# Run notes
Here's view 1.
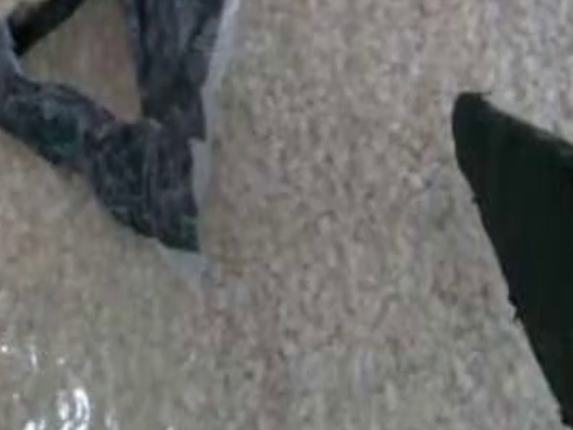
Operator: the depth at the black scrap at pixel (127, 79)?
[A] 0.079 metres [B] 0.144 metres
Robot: [B] 0.144 metres
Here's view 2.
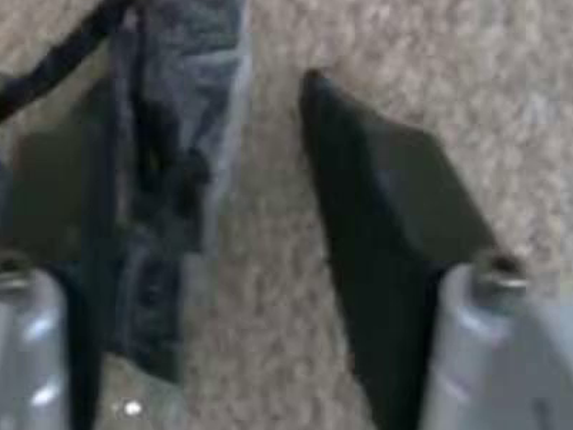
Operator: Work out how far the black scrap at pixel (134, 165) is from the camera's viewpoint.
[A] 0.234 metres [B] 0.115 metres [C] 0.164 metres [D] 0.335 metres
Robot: [B] 0.115 metres
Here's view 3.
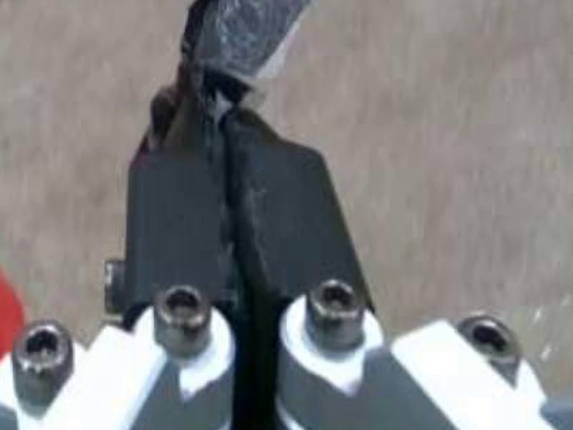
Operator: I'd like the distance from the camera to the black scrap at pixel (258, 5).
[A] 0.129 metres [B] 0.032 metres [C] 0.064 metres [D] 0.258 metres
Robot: [A] 0.129 metres
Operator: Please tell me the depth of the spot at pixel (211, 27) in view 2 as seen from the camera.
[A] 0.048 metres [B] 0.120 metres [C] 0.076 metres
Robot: [B] 0.120 metres
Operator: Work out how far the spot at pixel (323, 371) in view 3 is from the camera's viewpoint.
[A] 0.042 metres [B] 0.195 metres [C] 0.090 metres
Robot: [C] 0.090 metres
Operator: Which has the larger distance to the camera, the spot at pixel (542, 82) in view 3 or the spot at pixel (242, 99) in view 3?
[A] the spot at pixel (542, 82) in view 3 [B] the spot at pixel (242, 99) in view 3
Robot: [A] the spot at pixel (542, 82) in view 3
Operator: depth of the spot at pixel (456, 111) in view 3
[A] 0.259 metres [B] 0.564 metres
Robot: [B] 0.564 metres
